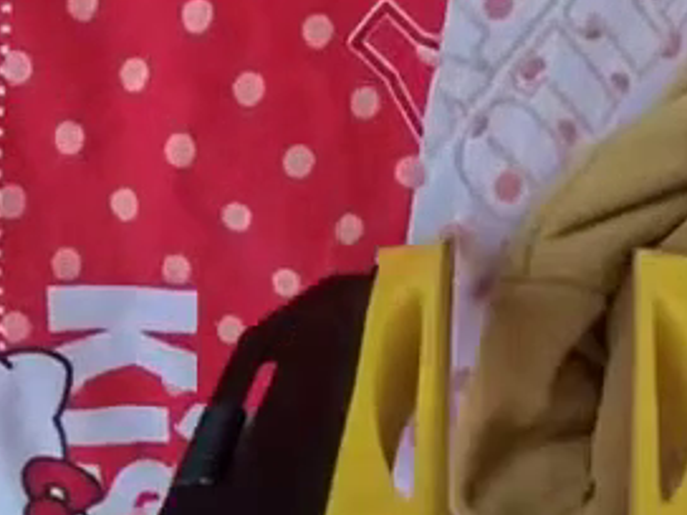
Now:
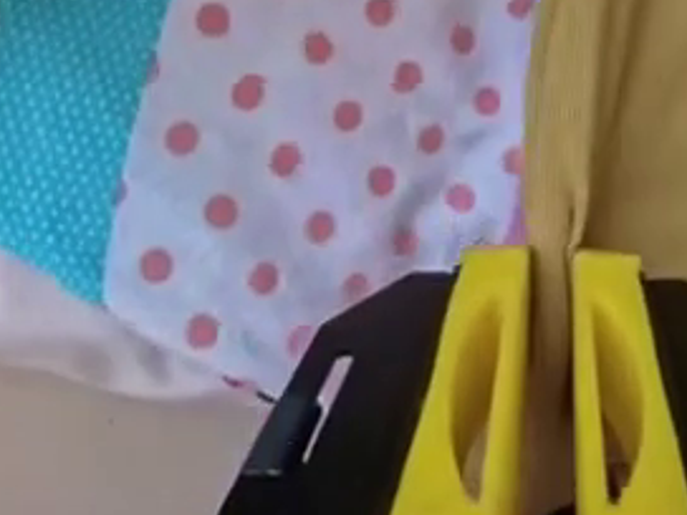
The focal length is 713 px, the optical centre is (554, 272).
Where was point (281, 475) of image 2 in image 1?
on the gripper
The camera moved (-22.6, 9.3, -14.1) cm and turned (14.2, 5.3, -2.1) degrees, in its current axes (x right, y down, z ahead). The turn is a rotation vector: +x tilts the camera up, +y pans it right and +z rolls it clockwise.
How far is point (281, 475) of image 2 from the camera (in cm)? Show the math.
In image 1: it moves with the camera, so can't triangulate
Estimated depth ~ 8.1 cm
